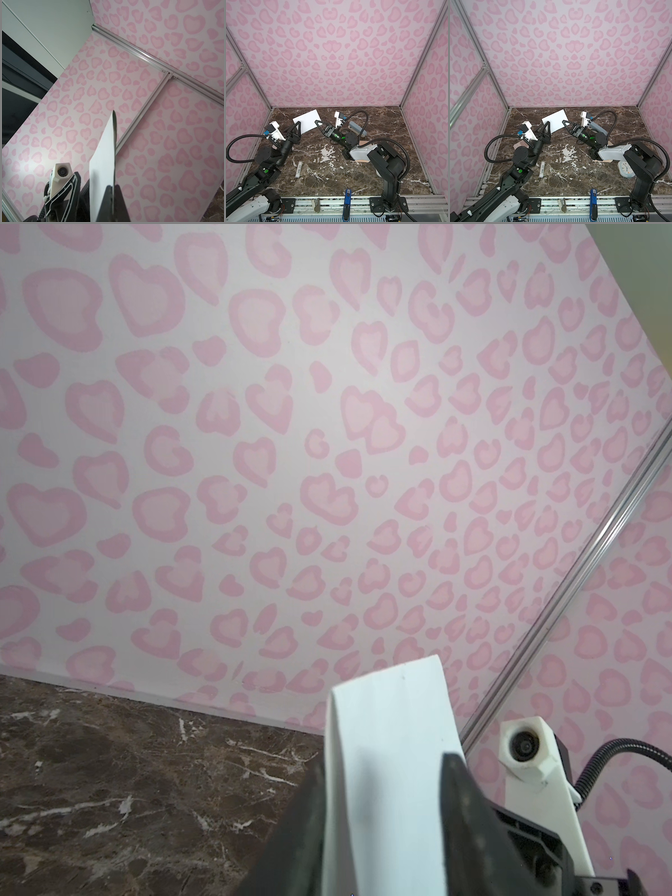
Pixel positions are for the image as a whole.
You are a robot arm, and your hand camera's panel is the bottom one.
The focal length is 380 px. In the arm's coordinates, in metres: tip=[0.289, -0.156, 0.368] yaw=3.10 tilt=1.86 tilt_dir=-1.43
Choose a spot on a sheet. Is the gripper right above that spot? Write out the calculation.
Sheet: at (390, 747)
Where the gripper would land: (364, 804)
Error right in the picture ≈ 0.002 m
Error up in the picture ≈ 0.013 m
Picture right, in the arm's axes = (cos(yaw), sin(yaw)) = (cos(3.10), sin(3.10)) = (-0.999, 0.042)
Picture up, in the arm's axes = (-sin(yaw), cos(yaw)) = (-0.042, -0.999)
Move = error right · picture right + error up · picture up = 0.002 · (-0.999, 0.042) + 0.013 · (-0.042, -0.999) = (-0.003, -0.013) m
New position = tip + move = (0.289, -0.156) + (-0.003, -0.013) = (0.286, -0.169) m
Length of the move = √((-0.003)² + (-0.013)²) = 0.013 m
Lined up (within 0.02 m)? 0.013 < 0.02, so yes
